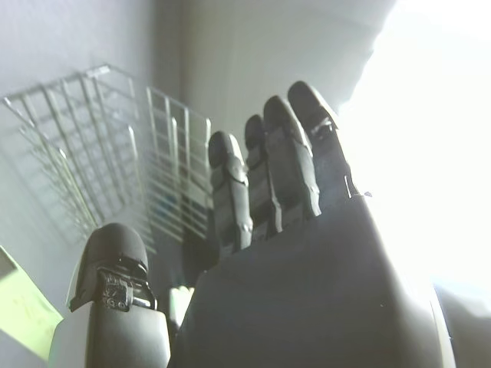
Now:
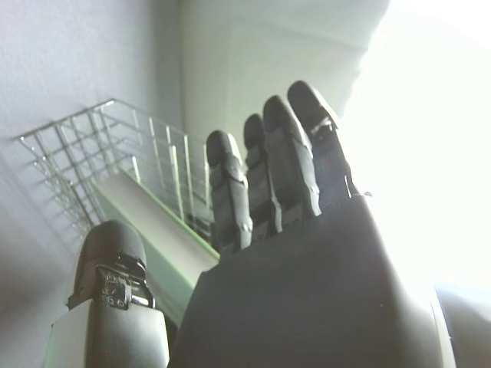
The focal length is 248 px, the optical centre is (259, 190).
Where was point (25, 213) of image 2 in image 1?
[10, 184]
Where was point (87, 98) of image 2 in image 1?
[79, 61]
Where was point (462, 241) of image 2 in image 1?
[457, 232]
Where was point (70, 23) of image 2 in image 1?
out of view
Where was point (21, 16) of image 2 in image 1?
out of view
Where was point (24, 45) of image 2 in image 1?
out of view
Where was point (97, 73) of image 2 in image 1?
[91, 34]
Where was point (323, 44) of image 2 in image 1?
[335, 19]
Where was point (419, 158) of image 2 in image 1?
[423, 146]
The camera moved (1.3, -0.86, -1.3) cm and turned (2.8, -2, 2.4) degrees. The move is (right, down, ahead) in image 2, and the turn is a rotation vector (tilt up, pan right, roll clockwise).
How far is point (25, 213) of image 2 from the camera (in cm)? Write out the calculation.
Same point in image 1: (10, 184)
Lens distortion: too large to triangulate
Estimated depth ≈ 27.7 cm
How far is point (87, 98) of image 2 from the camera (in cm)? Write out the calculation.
Same point in image 1: (79, 61)
Lens distortion: small
Corrected for the turn = (79, 61) rotated by (-2.8, 2, -2.4) degrees = (91, 86)
Parallax in y = 86 − 98 = -12 px
Pixels from centre = 86 − 190 = -104 px
Depth = (focal length × move down − pixels from centre × move ahead) / parallax = (248 × (-0.86) − (-104) × (-1.3)) / (-12) = (-213.28 − 135.2) / (-12) = -348.48 / (-12) = 29.0 cm
